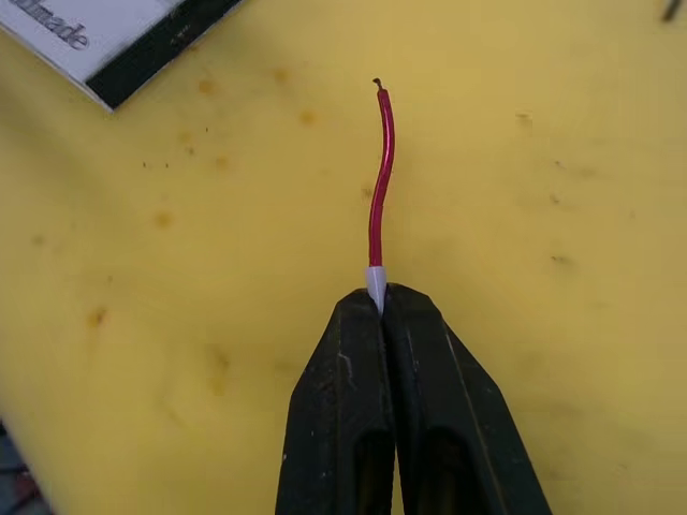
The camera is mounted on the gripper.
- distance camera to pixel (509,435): 6.3 cm
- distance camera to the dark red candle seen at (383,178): 11.4 cm
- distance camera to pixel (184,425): 10.5 cm
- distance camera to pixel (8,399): 10.6 cm
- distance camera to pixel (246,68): 14.1 cm
